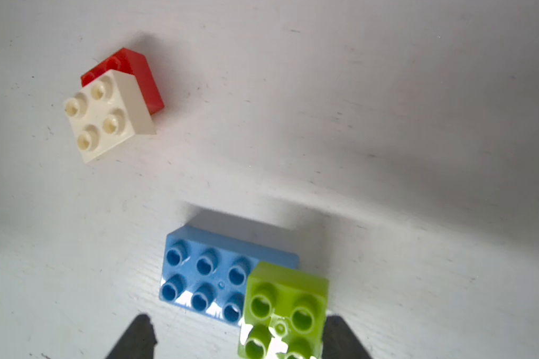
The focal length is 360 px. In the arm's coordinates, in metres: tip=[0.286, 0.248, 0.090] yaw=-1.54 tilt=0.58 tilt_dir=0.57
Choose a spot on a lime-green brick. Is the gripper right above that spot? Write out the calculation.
Lime-green brick: at (287, 295)
Going straight down, the gripper lands at: (271, 271)
Gap right in the image ≈ 0.008 m
Gap up in the image ≈ -0.006 m
Image right, in the arm's axes = (cos(yaw), sin(yaw)) = (cos(-1.54), sin(-1.54)) = (0.031, -1.000)
Image up, in the arm's axes = (-sin(yaw), cos(yaw)) = (1.000, 0.031)
Move = gap right × image right + gap up × image up = 0.008 × (0.031, -1.000) + (-0.006) × (1.000, 0.031) = (-0.006, -0.008) m
Target = tip + move = (0.286, 0.248) + (-0.006, -0.008) = (0.280, 0.240) m
Length of the move = √((-0.006)² + (-0.008)²) = 0.010 m
Lined up (within 0.02 m)? 0.010 < 0.02, so yes
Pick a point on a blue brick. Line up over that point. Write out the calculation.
Blue brick: at (210, 262)
Going straight down, the gripper lands at: (271, 271)
Gap right in the image ≈ -0.030 m
Gap up in the image ≈ -0.001 m
Image right, in the arm's axes = (cos(yaw), sin(yaw)) = (cos(-1.54), sin(-1.54)) = (0.031, -1.000)
Image up, in the arm's axes = (-sin(yaw), cos(yaw)) = (1.000, 0.031)
Move = gap right × image right + gap up × image up = -0.030 × (0.031, -1.000) + (-0.001) × (1.000, 0.031) = (-0.002, 0.030) m
Target = tip + move = (0.286, 0.248) + (-0.002, 0.030) = (0.284, 0.278) m
Length of the move = √((-0.002)² + 0.030²) = 0.030 m
Lined up before the move (within 0.02 m)? 0.030 ≥ 0.02, so no
